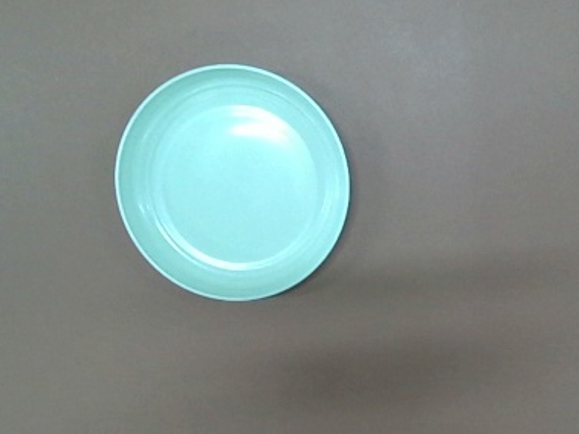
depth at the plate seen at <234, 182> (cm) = 51.6
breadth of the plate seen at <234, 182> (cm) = 19.8
